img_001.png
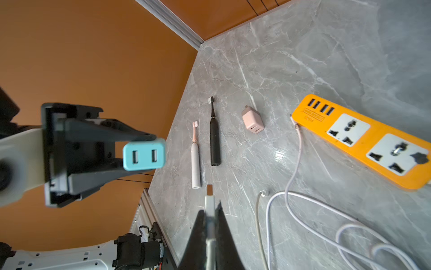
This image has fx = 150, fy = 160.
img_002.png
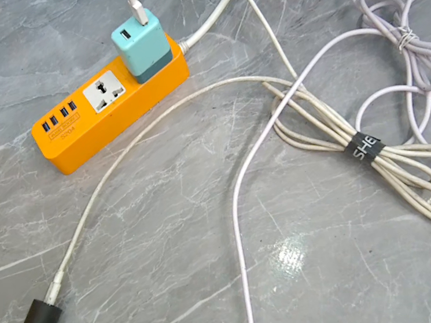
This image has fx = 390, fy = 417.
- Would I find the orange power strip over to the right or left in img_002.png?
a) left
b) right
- a)
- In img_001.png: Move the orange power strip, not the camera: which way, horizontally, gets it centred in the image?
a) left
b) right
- a)
